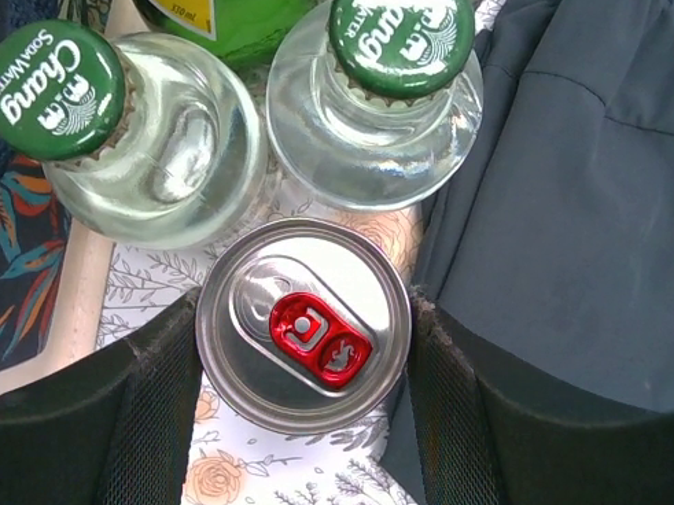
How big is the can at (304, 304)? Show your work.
True span: about 4.9 cm
Edges: (304, 218), (304, 434)
Span in pixels = 434 - 218 = 216 px
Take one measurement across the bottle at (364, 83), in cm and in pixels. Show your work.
True span: about 5.9 cm
Edges: (268, 83), (481, 83)
Span in pixels = 481 - 268 = 213 px
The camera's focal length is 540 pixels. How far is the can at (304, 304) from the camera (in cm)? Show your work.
Distance from the camera = focal length * true span / span in pixels = 540 * 4.9 / 216 = 12.2 cm
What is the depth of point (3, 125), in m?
0.10
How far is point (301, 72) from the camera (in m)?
0.14
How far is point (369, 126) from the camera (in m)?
0.13
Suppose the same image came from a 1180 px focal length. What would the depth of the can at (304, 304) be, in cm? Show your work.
Distance from the camera = focal length * true span / span in pixels = 1180 * 4.9 / 216 = 26.8 cm
